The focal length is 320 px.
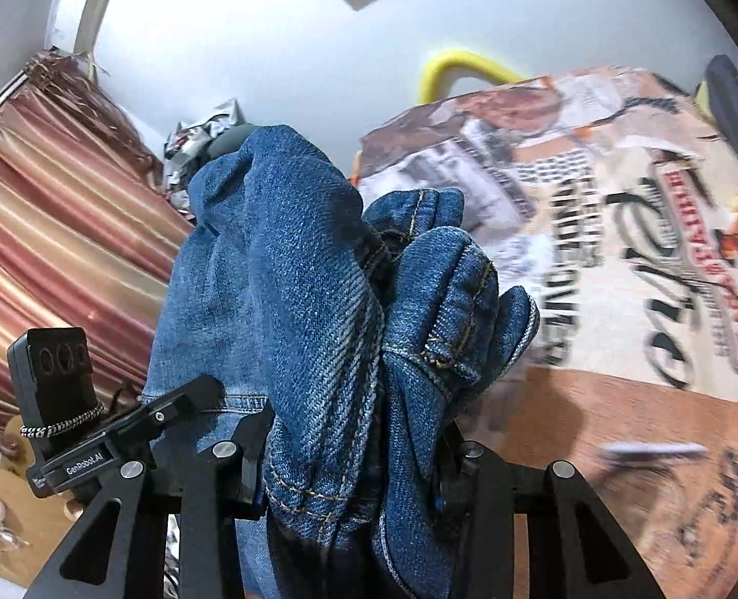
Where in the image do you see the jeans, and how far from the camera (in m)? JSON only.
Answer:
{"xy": [300, 300], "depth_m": 0.077}

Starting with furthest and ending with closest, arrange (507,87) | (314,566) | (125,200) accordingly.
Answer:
(125,200) > (507,87) > (314,566)

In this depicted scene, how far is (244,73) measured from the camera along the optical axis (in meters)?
1.132

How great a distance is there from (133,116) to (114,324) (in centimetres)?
139.3

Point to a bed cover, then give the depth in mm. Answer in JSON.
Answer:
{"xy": [609, 218], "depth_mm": 281}

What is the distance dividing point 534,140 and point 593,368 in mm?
362

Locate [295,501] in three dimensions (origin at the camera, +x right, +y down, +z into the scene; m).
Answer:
(-0.017, 0.048, 0.063)

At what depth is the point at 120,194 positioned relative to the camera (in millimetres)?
1298

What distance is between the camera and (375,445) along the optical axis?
0.072 meters

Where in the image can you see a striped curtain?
(45, 218)

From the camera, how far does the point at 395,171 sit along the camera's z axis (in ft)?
1.568

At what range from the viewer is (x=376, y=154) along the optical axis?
506 millimetres

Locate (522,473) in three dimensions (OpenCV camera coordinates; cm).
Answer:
(4.2, 4.6, 6.9)

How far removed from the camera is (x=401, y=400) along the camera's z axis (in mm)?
76

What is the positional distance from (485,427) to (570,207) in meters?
0.282

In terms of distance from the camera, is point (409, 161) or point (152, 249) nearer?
point (409, 161)

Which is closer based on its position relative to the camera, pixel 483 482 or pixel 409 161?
pixel 483 482

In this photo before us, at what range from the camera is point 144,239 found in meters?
1.427

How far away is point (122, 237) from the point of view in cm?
134.2

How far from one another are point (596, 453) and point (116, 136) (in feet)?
7.600
